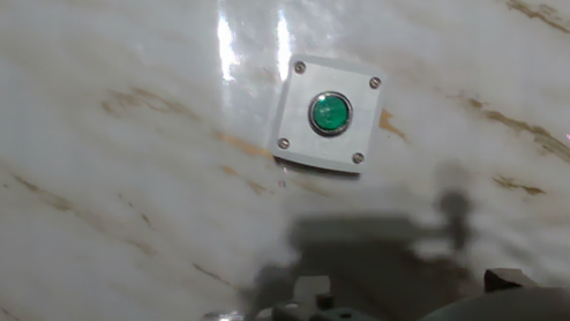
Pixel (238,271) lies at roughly 434 millimeters from the camera.
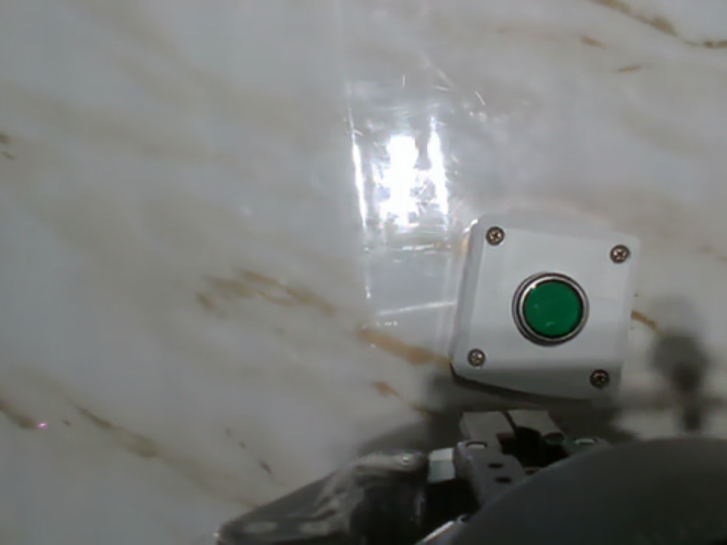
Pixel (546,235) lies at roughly 287 millimeters from the camera.
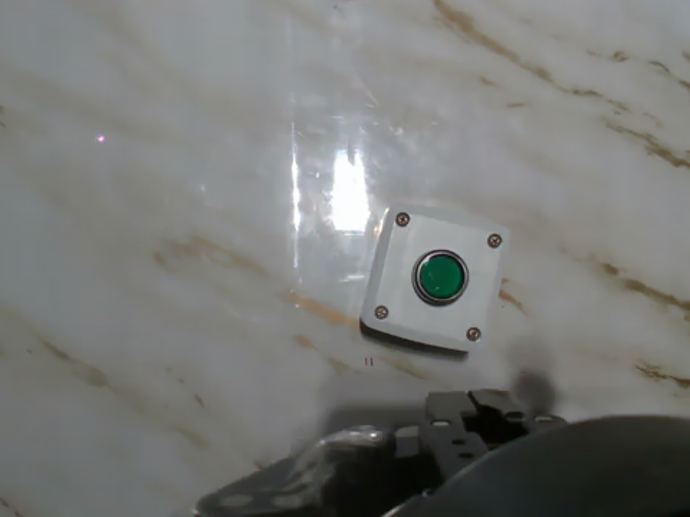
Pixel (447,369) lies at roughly 427 millimeters from the camera.
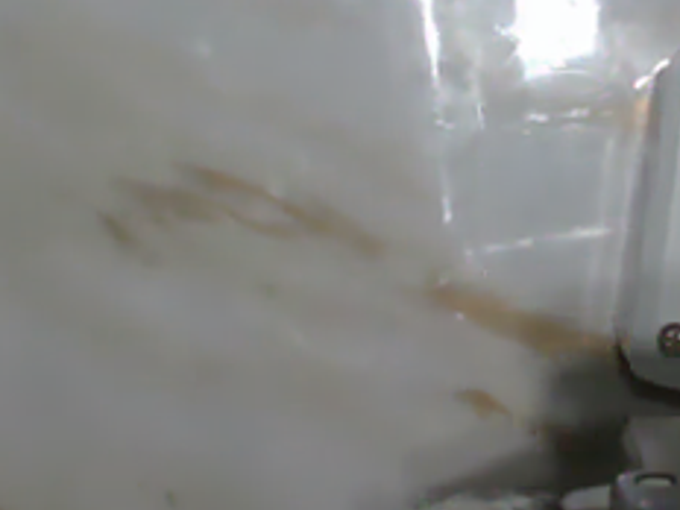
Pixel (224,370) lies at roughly 358 millimeters from the camera.
